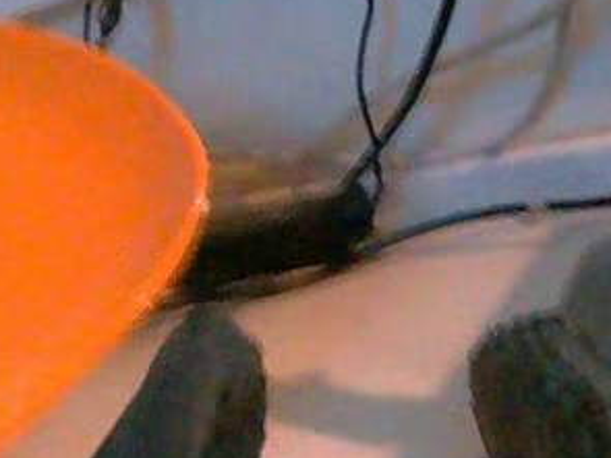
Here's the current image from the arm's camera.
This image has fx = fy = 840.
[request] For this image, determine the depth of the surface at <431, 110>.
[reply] 18.7 inches
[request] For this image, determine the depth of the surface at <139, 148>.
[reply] 10.8 inches
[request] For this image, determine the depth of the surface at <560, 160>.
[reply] 17.6 inches
